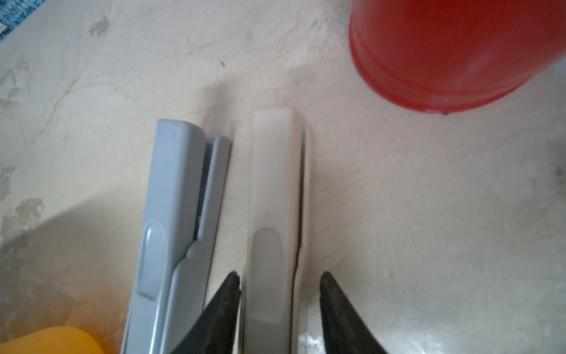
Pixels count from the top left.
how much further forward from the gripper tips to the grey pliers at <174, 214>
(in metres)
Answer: 0.015 m.
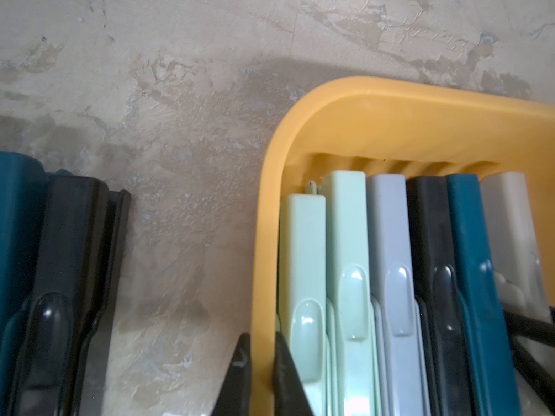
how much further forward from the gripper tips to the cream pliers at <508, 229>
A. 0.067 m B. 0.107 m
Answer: A
